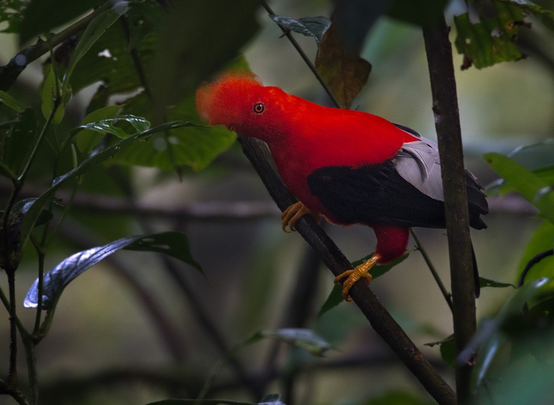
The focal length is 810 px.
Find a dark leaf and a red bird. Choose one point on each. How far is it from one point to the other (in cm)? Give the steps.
Dark leaf: at (99, 254), depth ≈ 71.9 cm
Red bird: at (340, 163), depth ≈ 81.1 cm
Offset in the image plane ≈ 23.5 cm
Depth offset = 81.1 − 71.9 = 9.2 cm
Straight-line distance = √(offset in the image plane² + depth offset²) = √(23.5² + 9.2²) = 25.2 cm
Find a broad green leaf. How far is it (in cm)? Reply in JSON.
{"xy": [82, 170], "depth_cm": 61.1}
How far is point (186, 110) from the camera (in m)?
0.93
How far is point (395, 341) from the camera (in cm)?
65.4
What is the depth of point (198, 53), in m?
0.47
